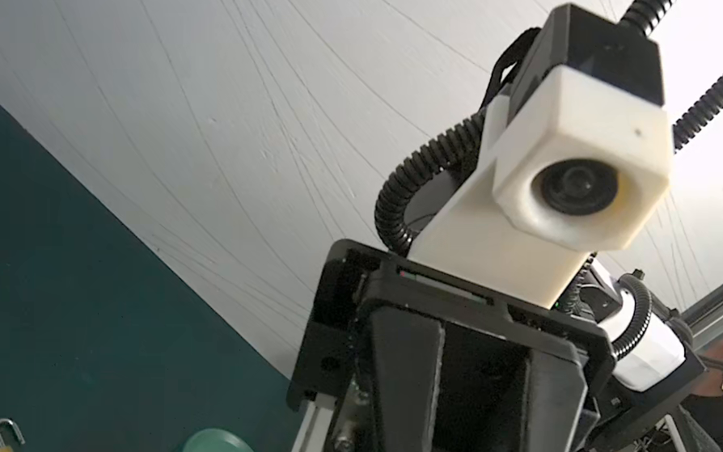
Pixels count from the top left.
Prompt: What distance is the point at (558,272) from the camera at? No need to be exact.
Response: Estimated at 16 cm.

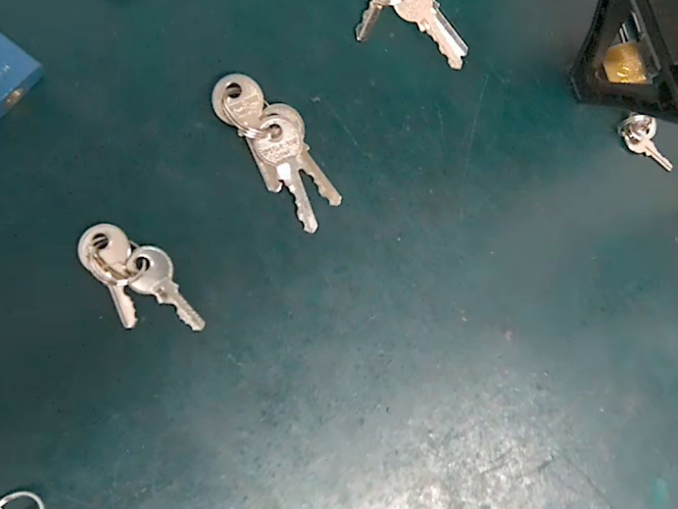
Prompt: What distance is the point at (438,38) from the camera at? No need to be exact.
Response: Estimated at 26 cm.

